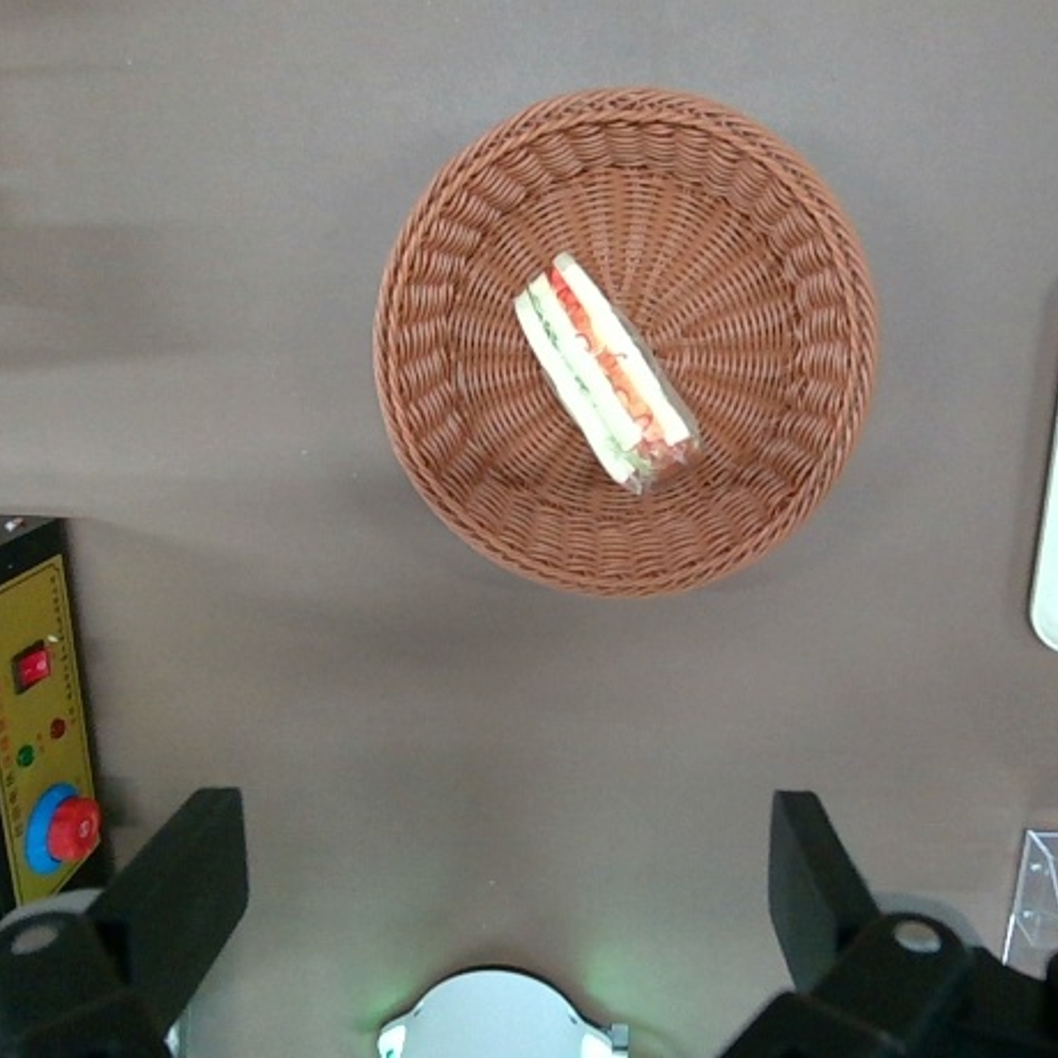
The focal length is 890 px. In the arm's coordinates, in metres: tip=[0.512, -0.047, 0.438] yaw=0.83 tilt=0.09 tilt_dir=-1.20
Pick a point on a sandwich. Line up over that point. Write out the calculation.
Sandwich: at (603, 371)
Spot straight below the gripper: (584, 438)
Error right in the image ≈ 0.013 m
Error up in the image ≈ 0.050 m
Image right, in the arm's axes = (cos(yaw), sin(yaw)) = (cos(0.83), sin(0.83)) = (0.675, 0.738)
Image up, in the arm's axes = (-sin(yaw), cos(yaw)) = (-0.738, 0.675)
Move = error right × image right + error up × image up = 0.013 × (0.675, 0.738) + 0.050 × (-0.738, 0.675) = (-0.028, 0.043) m
New position = tip + move = (0.512, -0.047) + (-0.028, 0.043) = (0.484, -0.004) m
Length of the move = √((-0.028)² + 0.043²) = 0.051 m
Already lined up (within 0.02 m)? 0.051 ≥ 0.02, so no
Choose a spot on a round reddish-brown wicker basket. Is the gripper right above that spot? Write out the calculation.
Round reddish-brown wicker basket: at (760, 297)
Spot straight below the gripper: (584, 438)
Error right in the image ≈ 0.107 m
Error up in the image ≈ 0.087 m
Image right, in the arm's axes = (cos(yaw), sin(yaw)) = (cos(0.83), sin(0.83)) = (0.675, 0.738)
Image up, in the arm's axes = (-sin(yaw), cos(yaw)) = (-0.738, 0.675)
Move = error right × image right + error up × image up = 0.107 × (0.675, 0.738) + 0.087 × (-0.738, 0.675) = (0.008, 0.138) m
New position = tip + move = (0.512, -0.047) + (0.008, 0.138) = (0.520, 0.091) m
Length of the move = √(0.008² + 0.138²) = 0.138 m
Lined up (within 0.02 m)? 0.138 ≥ 0.02, so no
